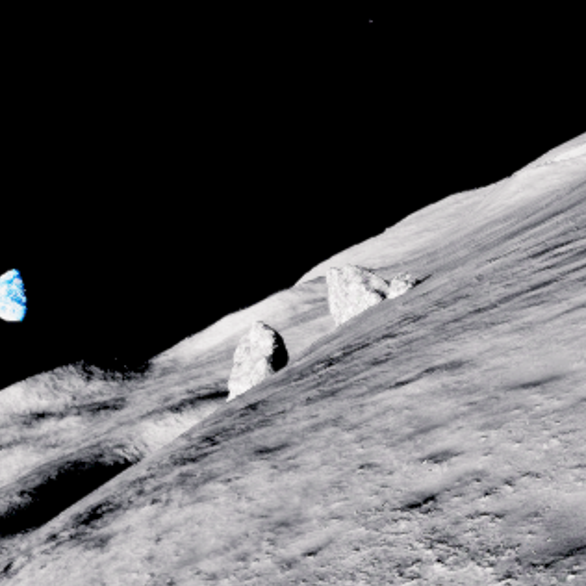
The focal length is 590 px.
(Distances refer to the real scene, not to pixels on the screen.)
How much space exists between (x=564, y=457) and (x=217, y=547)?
16.4 ft

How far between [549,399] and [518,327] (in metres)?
4.26

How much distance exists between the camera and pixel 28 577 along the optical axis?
13543mm

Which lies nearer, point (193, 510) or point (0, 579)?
point (193, 510)

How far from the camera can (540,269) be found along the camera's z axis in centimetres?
1730

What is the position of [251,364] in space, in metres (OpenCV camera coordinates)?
(-4.36, 6.63, 57.36)

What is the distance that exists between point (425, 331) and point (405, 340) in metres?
0.66

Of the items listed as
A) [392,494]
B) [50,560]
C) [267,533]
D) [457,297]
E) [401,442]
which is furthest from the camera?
[457,297]

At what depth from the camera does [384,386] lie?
13.2 meters

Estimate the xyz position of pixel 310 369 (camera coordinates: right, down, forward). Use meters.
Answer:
(0.49, 2.81, 22.92)

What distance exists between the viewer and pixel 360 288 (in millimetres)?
60107

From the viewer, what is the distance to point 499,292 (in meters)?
17.0

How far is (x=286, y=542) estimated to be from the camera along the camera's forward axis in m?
8.03

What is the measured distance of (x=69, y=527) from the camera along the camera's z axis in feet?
59.3

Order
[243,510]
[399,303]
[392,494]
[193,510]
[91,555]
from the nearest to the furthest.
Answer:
[392,494], [243,510], [193,510], [91,555], [399,303]

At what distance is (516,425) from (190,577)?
4806 millimetres

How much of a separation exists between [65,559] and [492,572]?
10.9 meters

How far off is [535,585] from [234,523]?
18.2 feet

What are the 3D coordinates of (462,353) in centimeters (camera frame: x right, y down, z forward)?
(328, 115, 1255)

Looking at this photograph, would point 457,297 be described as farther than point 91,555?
Yes

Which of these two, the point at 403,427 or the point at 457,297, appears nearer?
the point at 403,427

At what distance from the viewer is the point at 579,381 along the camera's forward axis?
833cm

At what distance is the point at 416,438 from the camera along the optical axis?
921 centimetres
